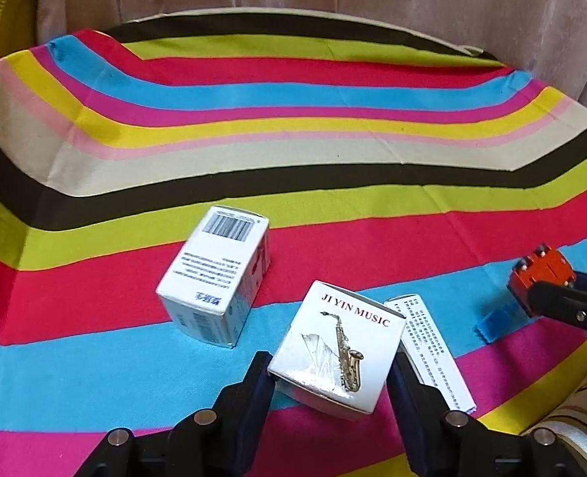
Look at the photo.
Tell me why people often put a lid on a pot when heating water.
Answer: A lid traps heat and steam, so the water heats up faster.
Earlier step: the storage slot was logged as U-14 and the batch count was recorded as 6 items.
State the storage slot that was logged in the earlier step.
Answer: The storage slot was logged as U-14.
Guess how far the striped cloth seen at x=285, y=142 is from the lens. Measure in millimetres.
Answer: 332 mm
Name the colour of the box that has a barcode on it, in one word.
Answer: White
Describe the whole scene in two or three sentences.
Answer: Small white boxes with printing on them rest on a brightly striped cloth, and one of them sits between the dark jaws of a gripper. A reddish-orange object and a small blue piece lie at the right side, next to another dark gripper part. A pale curtain-like fabric hangs in the background.
